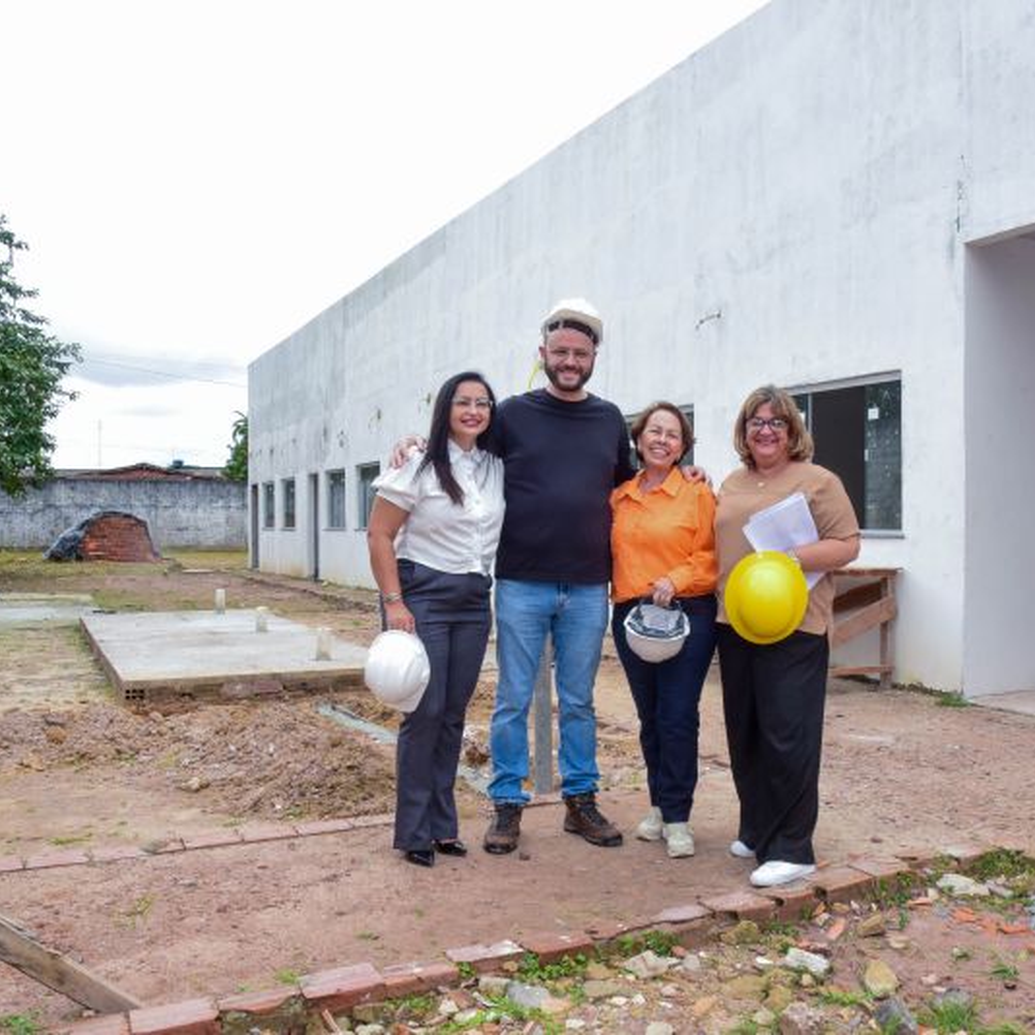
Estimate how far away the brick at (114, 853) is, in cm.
375.2
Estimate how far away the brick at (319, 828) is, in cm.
403.3
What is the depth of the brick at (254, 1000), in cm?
256.2
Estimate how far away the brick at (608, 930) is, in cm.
309.4
